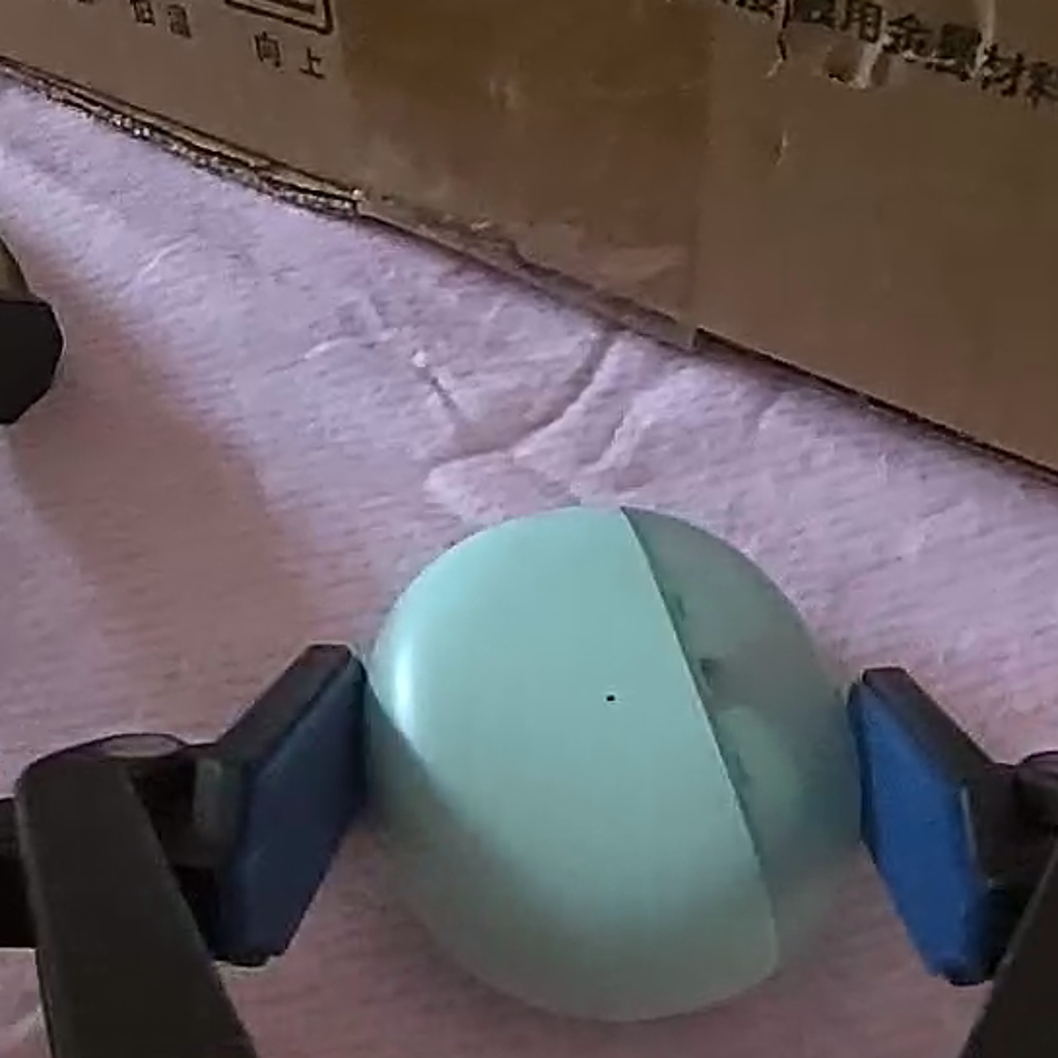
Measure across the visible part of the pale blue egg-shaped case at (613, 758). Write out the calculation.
Physical size ≈ 4.8 cm
Endpoints: (613, 507), (613, 1022)
Apparent size = 1022 - 507 = 515 px
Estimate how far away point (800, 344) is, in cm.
18.9
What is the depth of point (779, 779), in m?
0.123
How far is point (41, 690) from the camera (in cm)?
16.5
